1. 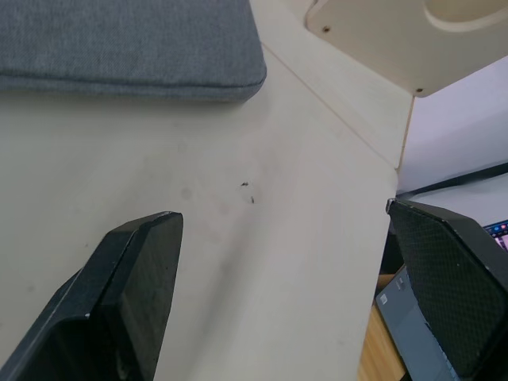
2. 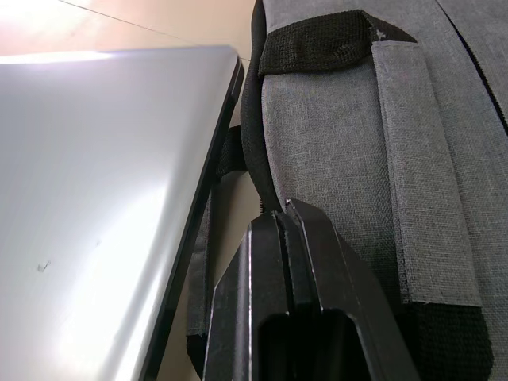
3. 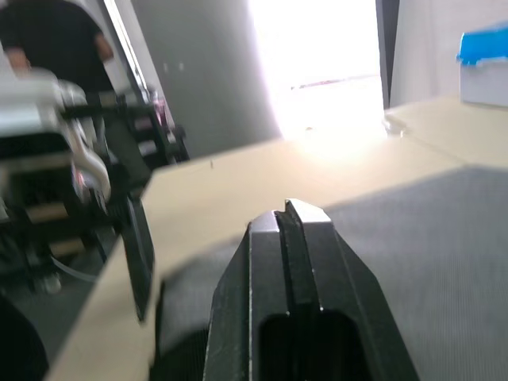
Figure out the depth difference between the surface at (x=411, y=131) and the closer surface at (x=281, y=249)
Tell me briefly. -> Roughly 0.389 meters.
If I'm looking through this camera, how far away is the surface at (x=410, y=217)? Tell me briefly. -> The surface at (x=410, y=217) sits about 0.251 meters away.
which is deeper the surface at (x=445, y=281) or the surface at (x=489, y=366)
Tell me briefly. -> The surface at (x=445, y=281) lies farther out.
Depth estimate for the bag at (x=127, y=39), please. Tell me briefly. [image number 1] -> 0.157 meters, roughly.
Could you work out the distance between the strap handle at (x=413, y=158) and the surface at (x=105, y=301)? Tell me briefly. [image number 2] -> About 0.102 meters apart.
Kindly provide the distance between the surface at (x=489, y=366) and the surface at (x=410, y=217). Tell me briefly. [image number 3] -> About 0.125 meters apart.
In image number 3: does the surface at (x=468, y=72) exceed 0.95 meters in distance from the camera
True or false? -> false
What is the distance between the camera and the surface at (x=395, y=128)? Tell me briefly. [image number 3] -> 0.489 meters.
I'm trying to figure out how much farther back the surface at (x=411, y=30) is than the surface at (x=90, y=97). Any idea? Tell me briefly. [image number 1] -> 0.137 meters farther.
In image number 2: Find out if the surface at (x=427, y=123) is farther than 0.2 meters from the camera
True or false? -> false
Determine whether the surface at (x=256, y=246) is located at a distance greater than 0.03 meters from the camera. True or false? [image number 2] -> true
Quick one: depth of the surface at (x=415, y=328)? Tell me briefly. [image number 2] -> It's 0.073 meters away.
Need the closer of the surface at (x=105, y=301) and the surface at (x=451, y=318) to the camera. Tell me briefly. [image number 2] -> Should be the surface at (x=451, y=318).
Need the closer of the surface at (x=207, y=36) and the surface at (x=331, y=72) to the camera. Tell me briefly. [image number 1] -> It's the surface at (x=207, y=36).
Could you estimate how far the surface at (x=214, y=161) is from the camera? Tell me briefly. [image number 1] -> The camera is 0.202 meters from the surface at (x=214, y=161).
